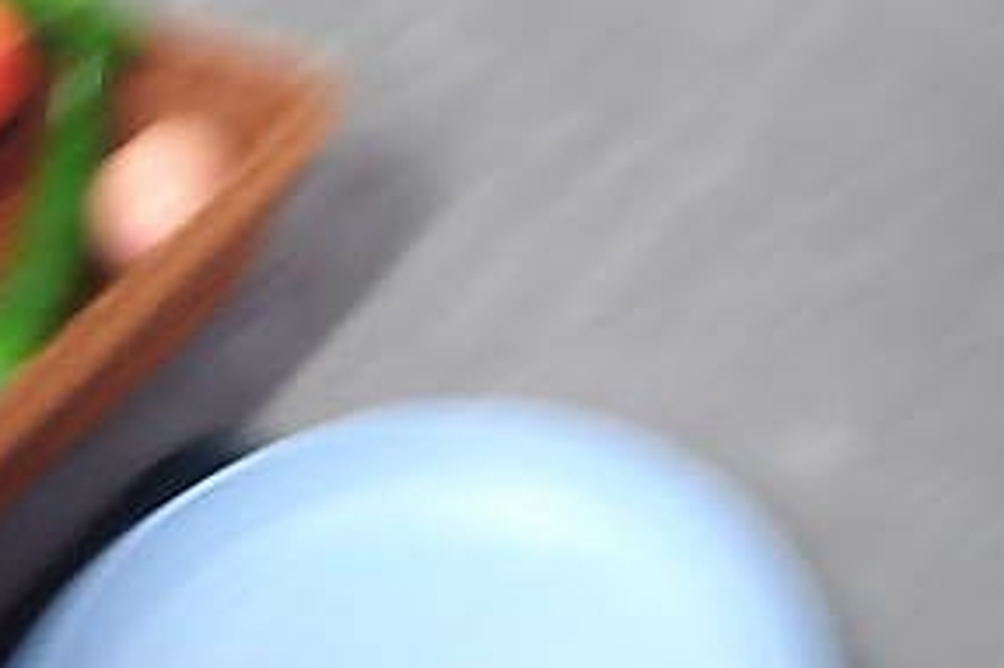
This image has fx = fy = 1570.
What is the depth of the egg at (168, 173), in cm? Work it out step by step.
Actual size ≈ 5.6 cm
Edge pixels: (89, 230), (223, 135)
Size in the image = sqrt((223 - 89)^2 + (230 - 135)^2) = 164 px
Distance from the camera = focal length * actual size / size in the image = 1570 * 5.6 / 164 = 53.6 cm
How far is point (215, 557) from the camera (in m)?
0.43
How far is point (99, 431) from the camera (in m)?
0.50
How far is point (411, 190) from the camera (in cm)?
59.1
